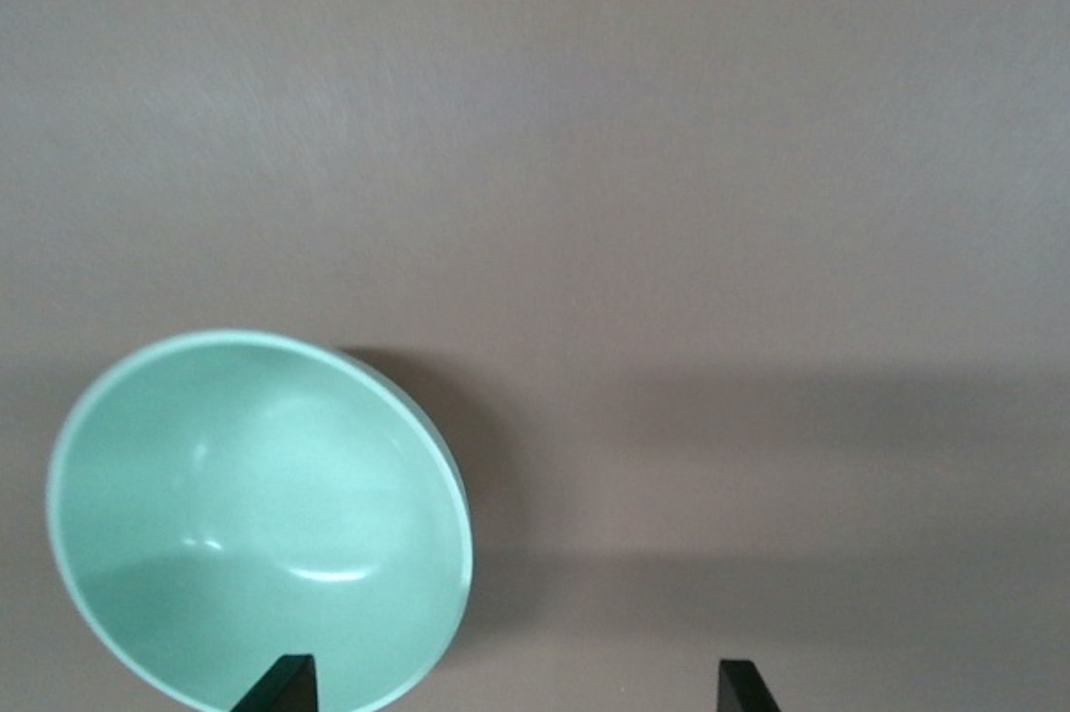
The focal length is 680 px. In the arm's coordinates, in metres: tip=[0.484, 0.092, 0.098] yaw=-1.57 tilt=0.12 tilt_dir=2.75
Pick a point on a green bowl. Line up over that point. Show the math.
Green bowl: pixel (256, 501)
Going straight down, the gripper lands at: (550, 518)
Error right in the image ≈ -0.116 m
Error up in the image ≈ 0.006 m
Image right, in the arm's axes = (cos(yaw), sin(yaw)) = (cos(-1.57), sin(-1.57)) = (0.001, -1.000)
Image up, in the arm's axes = (-sin(yaw), cos(yaw)) = (1.000, 0.001)
Move = error right * image right + error up * image up = -0.116 * (0.001, -1.000) + 0.006 * (1.000, 0.001) = (0.006, 0.116) m
New position = tip + move = (0.484, 0.092) + (0.006, 0.116) = (0.490, 0.208) m
Distance to move = sqrt(0.006^2 + 0.116^2) = 0.116 m
Lined up before the move (within 0.02 m)? 0.116 >= 0.02, so no
